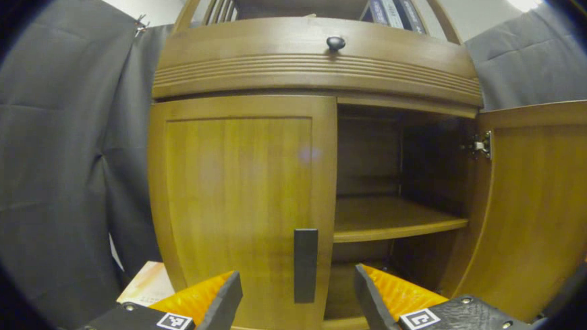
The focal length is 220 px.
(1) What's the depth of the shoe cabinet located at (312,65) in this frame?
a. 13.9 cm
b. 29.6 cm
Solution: b
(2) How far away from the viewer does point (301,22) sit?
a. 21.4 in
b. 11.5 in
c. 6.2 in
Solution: b
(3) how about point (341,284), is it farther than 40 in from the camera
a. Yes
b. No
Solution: b
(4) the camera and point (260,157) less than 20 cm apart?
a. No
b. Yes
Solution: a
